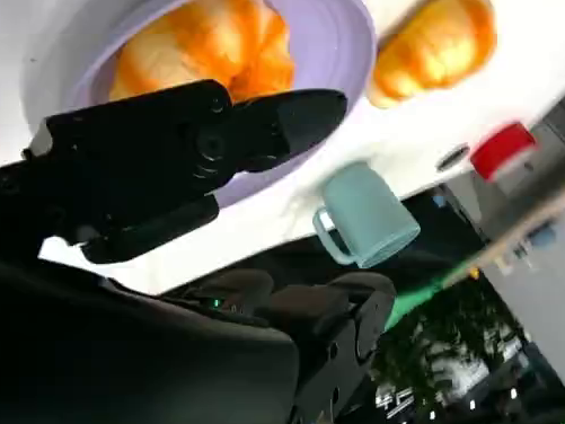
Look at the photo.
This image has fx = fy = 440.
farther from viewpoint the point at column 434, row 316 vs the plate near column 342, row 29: point at column 434, row 316
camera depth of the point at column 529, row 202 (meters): 2.00
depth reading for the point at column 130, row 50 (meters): 0.20
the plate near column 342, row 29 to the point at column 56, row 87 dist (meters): 0.16
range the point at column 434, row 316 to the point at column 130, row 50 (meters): 4.32
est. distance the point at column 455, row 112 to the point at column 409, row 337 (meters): 4.03
